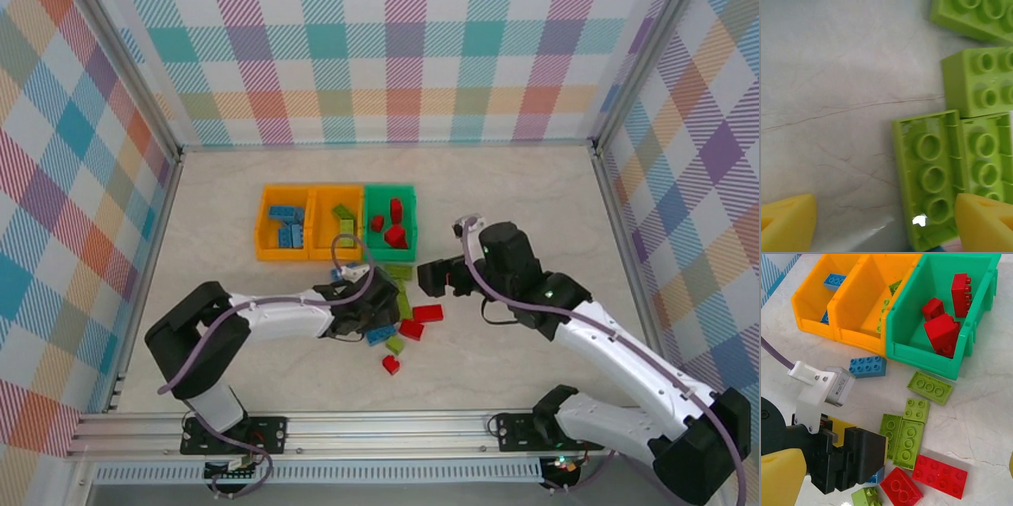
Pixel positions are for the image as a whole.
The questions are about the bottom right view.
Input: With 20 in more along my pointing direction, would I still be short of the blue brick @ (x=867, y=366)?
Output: No.
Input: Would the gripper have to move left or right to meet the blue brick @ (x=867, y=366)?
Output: Left.
